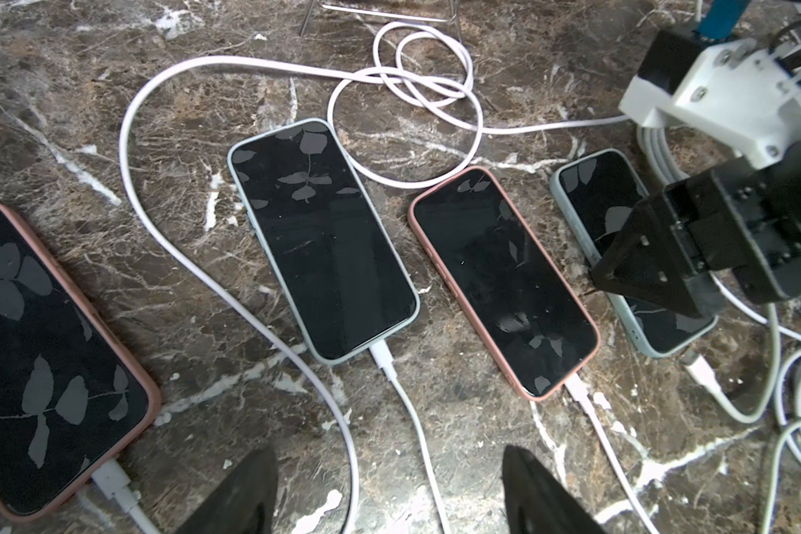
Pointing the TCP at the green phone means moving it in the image up.
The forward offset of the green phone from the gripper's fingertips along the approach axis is 14 cm.
